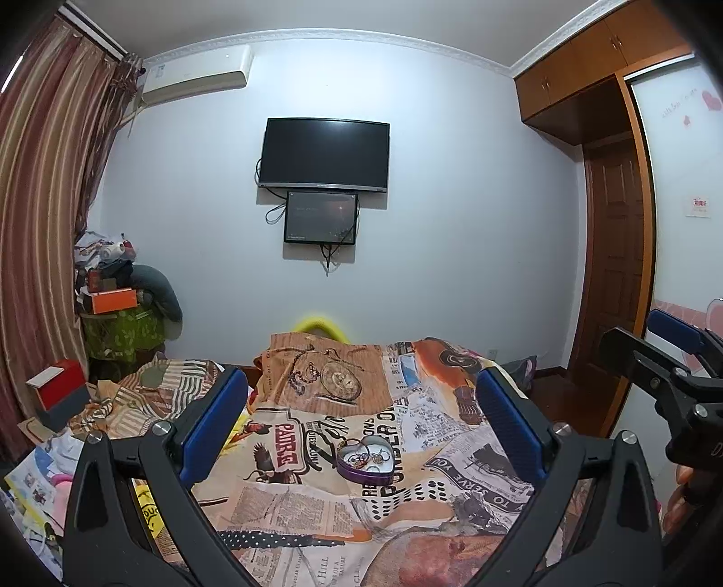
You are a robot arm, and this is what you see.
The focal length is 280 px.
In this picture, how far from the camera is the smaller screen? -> About 147.9cm.
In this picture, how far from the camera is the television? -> About 143.4cm.
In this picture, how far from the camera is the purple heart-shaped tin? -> About 40.0cm.
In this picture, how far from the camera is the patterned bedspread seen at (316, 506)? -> About 30.6cm.
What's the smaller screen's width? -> About 39.2cm.
